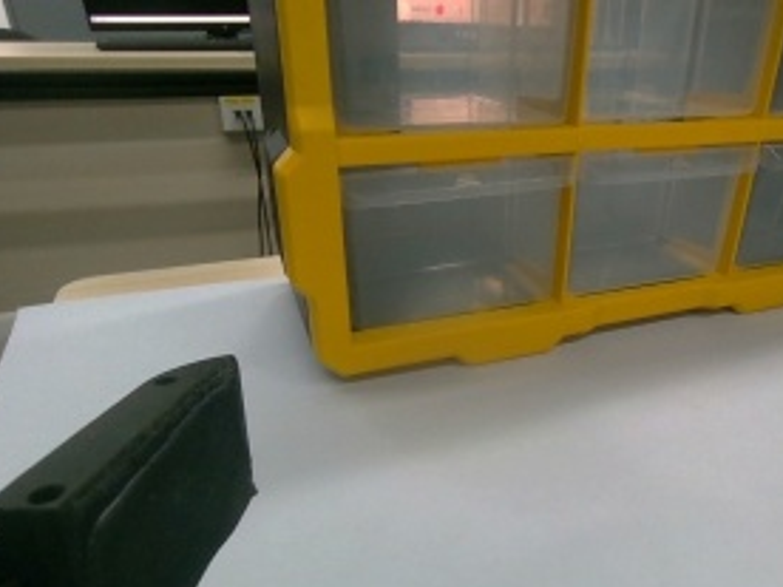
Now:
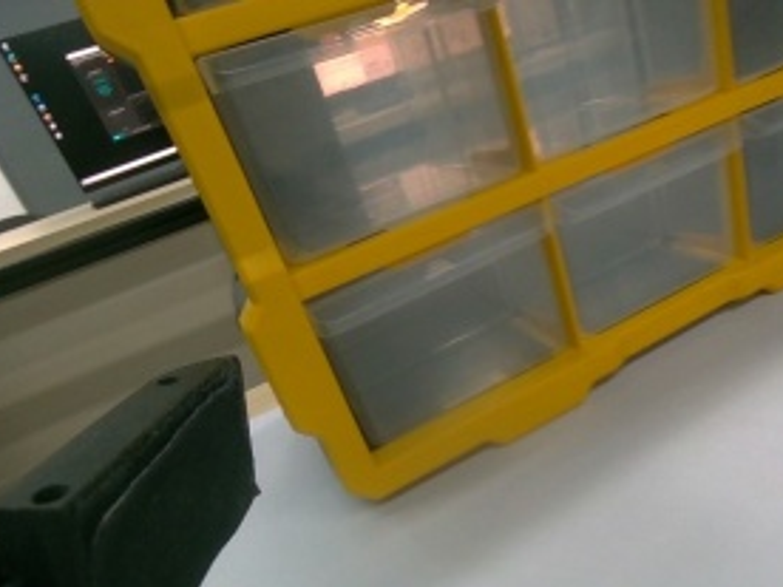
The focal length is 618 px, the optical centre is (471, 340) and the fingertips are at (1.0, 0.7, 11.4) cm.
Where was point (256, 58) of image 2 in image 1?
out of view
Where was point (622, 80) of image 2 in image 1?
[668, 89]
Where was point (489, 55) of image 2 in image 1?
[569, 29]
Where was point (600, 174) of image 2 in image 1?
[630, 150]
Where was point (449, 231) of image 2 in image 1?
[485, 151]
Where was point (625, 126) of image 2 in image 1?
[665, 116]
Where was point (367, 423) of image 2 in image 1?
[356, 303]
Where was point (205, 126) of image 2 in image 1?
out of view
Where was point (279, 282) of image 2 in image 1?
[326, 139]
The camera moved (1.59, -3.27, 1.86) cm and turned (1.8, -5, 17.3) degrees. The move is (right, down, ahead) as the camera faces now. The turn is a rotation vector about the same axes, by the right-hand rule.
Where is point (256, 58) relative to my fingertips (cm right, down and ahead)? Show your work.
Same point in image 1: out of view, so can't triangulate
Estimated depth ≈ 21.3 cm
Right of the camera = (x - centre x) * depth / focal length = (256 - 471) * 21.3 / 618 = -7.4 cm
Down from the camera = (y - centre y) * depth / focal length = (58 - 340) * 21.3 / 618 = -9.7 cm
Offset = (right, down, depth) - fingertips = (-7.4, -9.7, 21.3) - (1.0, 0.7, 11.4) = (-8.4, -10.4, 9.9) cm
Would closing now pinch that exact spot? no
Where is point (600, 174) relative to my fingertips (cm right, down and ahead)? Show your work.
Same point in image 1: (630, 150)
Lens distortion: small
With the camera's turn undone = (630, 150) rotated by (-1.8, 5, -17.3) degrees = (624, 120)
Parallax in y = 120 - 174 = -54 px
Pixels from centre = 120 - 340 = -220 px
Depth = (focal length * move down - pixels from centre * move ahead) / parallax = (618 * (-3.27) - (-220) * 1.86) / (-54) = (-2020.86 - (-409.2)) / (-54) = -1611.66 / (-54) = 29.8 cm
Right of the camera = (x - centre x) * depth / focal length = (600 - 471) * 29.8 / 618 = 6.2 cm
Down from the camera = (y - centre y) * depth / focal length = (174 - 340) * 29.8 / 618 = -8.0 cm
Offset = (right, down, depth) - fingertips = (6.2, -8.0, 29.8) - (1.0, 0.7, 11.4) = (5.2, -8.7, 18.4) cm
Would closing now pinch that exact spot? no
